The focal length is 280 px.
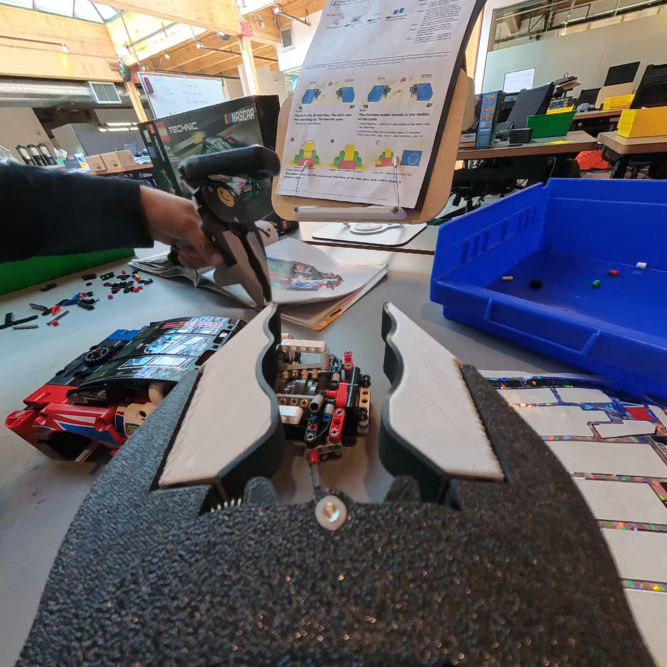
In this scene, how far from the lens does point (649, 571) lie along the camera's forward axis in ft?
0.435

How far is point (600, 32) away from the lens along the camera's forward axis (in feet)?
13.472

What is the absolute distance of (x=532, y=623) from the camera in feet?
0.130

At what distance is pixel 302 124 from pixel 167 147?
451 mm

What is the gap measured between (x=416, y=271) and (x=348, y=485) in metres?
0.342

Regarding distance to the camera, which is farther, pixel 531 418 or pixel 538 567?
pixel 531 418

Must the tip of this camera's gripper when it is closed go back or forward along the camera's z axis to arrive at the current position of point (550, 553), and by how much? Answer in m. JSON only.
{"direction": "back", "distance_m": 0.103}

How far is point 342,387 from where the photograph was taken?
20.5 centimetres

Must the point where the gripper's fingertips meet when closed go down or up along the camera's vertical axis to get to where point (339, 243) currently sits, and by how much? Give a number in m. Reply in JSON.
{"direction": "up", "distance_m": 0.175}

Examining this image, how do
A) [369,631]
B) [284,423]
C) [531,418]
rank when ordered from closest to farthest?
[369,631], [284,423], [531,418]

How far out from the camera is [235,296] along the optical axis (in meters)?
0.408

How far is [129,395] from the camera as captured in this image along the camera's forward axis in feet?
0.639

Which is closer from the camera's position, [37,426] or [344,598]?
[344,598]

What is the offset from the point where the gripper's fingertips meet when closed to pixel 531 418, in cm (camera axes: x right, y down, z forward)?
(14.5, 7.6, 5.2)

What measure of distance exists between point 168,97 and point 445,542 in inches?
150.95

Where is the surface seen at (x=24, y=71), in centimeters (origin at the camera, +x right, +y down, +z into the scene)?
(-519.5, -441.7, 471.0)

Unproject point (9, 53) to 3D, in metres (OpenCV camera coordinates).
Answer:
(-5.253, -4.548, 4.543)

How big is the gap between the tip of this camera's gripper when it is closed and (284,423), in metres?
0.086

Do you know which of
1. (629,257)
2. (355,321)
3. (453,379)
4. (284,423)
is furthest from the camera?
(629,257)

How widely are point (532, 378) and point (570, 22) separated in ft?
24.428

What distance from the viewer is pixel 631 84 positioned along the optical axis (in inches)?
132.99

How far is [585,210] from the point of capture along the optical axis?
15.17 inches

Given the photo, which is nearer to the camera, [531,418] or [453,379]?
[453,379]

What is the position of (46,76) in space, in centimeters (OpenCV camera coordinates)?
(-507.1, -453.6, 494.8)

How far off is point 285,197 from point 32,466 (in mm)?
523

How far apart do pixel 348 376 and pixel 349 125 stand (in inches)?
18.89

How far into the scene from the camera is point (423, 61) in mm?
440
